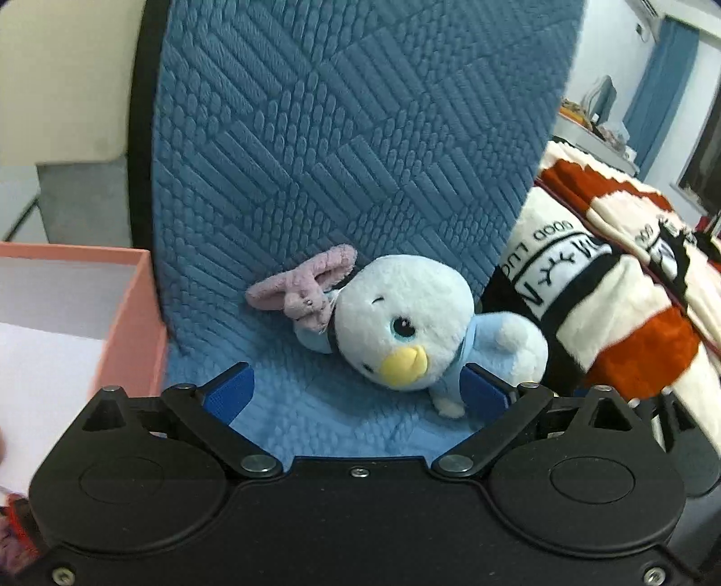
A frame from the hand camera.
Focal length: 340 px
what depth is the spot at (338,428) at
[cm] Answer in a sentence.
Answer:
Measured from the camera, the spot at (338,428) is 30.7 cm away.
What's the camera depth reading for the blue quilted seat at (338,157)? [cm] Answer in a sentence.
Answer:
From the lens, the blue quilted seat at (338,157) is about 27.0 cm away.
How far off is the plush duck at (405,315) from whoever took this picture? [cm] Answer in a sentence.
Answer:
From the lens, the plush duck at (405,315) is about 28.8 cm away.
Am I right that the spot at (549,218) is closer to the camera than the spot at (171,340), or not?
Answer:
Nope.
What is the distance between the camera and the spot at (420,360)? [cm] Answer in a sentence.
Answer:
The camera depth at the spot at (420,360) is 28.1 cm.
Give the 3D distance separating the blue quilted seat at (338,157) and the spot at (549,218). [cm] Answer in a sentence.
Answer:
Between the blue quilted seat at (338,157) and the spot at (549,218), the distance is 30.9 cm.
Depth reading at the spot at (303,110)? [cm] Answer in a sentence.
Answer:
The spot at (303,110) sits 23.6 cm from the camera.
